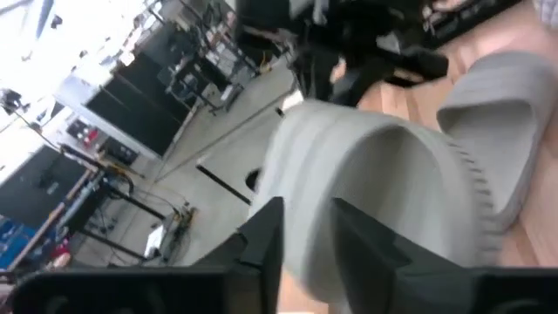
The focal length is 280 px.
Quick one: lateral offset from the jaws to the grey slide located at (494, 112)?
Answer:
right by 23 centimeters
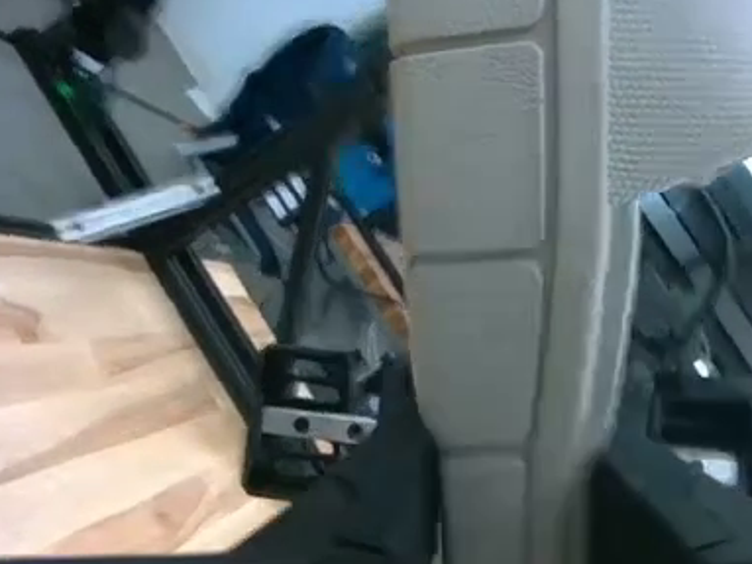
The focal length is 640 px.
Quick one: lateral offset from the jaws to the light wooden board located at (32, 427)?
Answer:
left by 28 centimeters
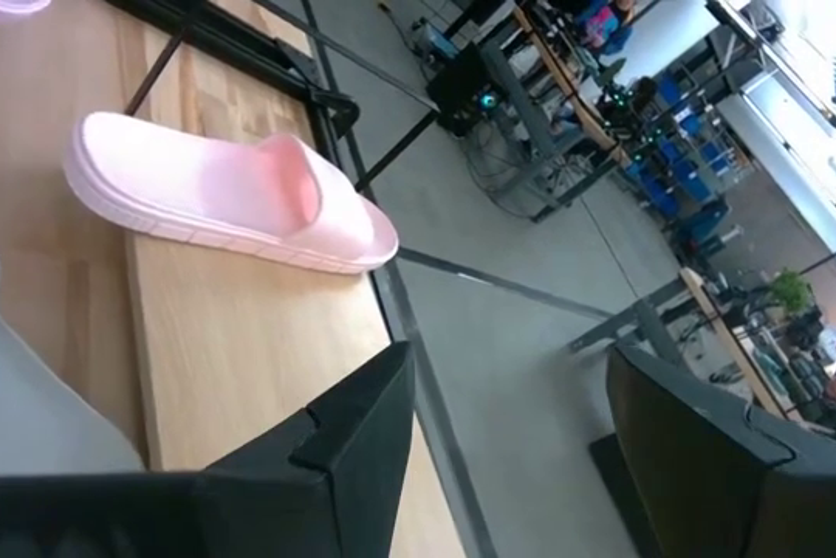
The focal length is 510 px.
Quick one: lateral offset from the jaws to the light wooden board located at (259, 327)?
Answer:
left by 16 centimeters
